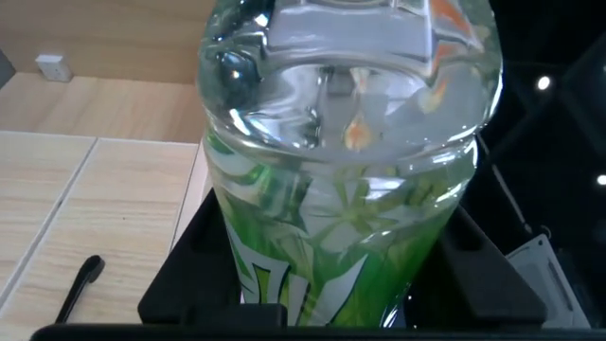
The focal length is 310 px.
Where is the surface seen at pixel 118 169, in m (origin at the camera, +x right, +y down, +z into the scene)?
(-0.226, 0.000, 0.385)

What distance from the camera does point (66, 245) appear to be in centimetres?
31.9

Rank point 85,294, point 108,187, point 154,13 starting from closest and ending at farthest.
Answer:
1. point 85,294
2. point 108,187
3. point 154,13

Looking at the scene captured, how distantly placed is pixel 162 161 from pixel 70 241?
128mm

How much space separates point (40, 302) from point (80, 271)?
0.039m

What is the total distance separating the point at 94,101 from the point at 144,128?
0.228m

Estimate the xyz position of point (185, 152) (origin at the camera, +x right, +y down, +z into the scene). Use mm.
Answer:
(-150, -22, 403)

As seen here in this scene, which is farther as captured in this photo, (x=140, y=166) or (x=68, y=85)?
(x=68, y=85)

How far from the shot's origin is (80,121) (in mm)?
1059

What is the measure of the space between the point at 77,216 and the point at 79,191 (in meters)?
0.036

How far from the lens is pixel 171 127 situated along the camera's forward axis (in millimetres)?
1125

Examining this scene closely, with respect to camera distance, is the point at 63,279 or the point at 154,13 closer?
the point at 63,279

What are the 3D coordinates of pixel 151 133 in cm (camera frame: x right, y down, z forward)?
(-52.5, -12.7, 108.6)

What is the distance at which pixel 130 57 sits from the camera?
114.0cm

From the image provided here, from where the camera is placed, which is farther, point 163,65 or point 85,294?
point 163,65

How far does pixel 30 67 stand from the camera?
1.158 m

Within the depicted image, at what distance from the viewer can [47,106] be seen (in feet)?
3.552

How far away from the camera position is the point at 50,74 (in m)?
1.168

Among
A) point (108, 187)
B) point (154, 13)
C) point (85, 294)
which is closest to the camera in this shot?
point (85, 294)

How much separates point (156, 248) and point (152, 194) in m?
0.071

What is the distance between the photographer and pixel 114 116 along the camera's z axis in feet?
3.605

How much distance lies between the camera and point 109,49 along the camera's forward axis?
3.669 ft

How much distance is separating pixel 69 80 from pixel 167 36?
44.4 cm
